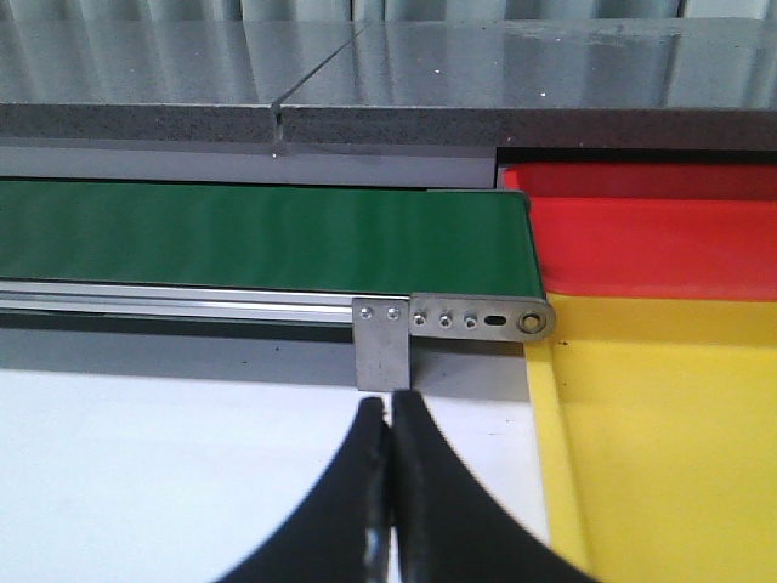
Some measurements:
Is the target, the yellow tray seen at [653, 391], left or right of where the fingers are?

Right

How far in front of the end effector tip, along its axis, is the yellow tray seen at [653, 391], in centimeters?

Approximately 21.7 cm

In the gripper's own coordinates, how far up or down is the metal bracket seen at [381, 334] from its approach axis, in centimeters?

Down by 8.3 cm

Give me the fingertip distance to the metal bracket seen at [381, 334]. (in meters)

Approximately 0.233 m

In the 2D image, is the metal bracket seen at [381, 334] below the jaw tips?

No

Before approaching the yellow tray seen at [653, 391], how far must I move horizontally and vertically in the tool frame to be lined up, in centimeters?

Right by 15.7 cm / down by 12.0 cm

